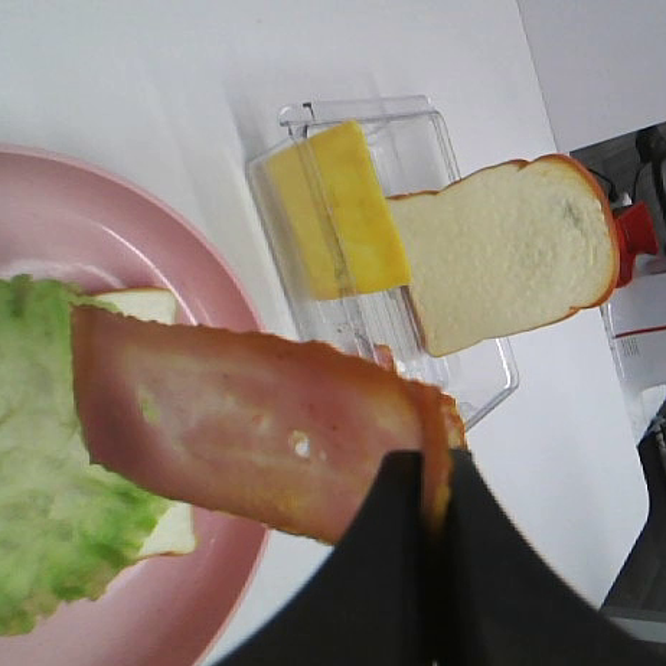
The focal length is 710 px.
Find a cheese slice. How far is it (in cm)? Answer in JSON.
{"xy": [325, 179], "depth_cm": 34.4}
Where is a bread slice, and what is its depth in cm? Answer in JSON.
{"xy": [509, 248], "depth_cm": 42.4}
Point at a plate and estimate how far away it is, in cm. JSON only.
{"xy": [45, 215], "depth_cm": 27.6}
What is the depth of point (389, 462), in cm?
11.1
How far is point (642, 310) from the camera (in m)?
1.801
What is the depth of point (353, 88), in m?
0.461
